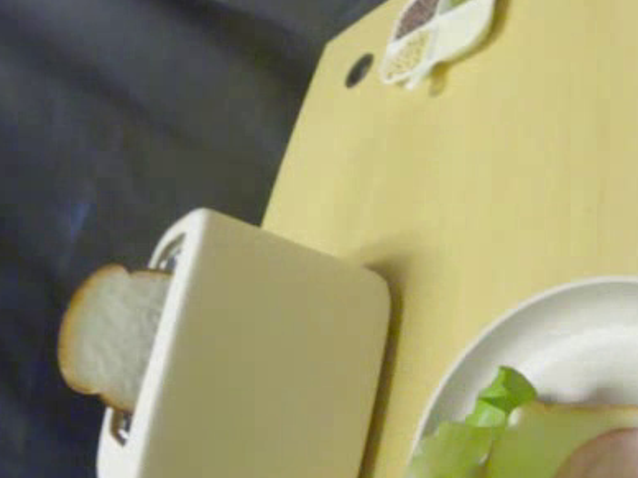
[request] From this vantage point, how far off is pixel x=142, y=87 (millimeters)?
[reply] 831 millimeters
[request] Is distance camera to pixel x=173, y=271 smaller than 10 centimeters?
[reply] no
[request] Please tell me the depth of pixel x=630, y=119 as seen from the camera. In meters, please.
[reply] 0.280 meters
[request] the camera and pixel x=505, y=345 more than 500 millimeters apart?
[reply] no
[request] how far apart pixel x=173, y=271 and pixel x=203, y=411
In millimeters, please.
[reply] 98 millimeters
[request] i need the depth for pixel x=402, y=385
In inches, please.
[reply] 14.0 inches
